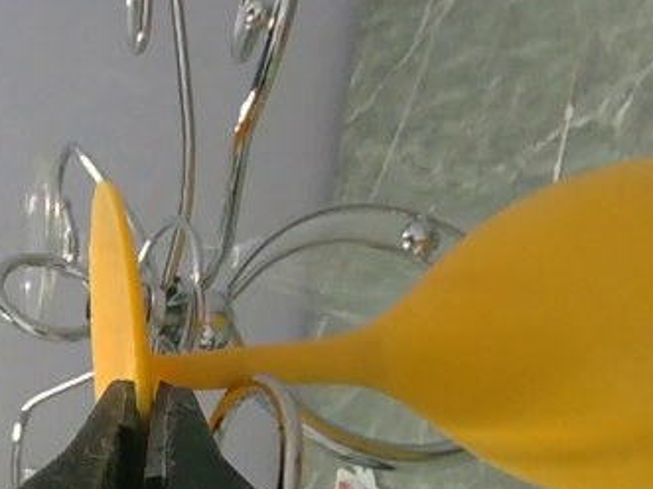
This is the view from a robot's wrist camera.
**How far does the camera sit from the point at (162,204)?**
0.76 m

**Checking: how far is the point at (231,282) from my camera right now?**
0.26 m

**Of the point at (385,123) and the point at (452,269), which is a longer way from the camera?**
The point at (385,123)

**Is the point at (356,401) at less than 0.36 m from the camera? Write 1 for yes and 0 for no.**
0

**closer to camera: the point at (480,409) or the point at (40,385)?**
The point at (480,409)

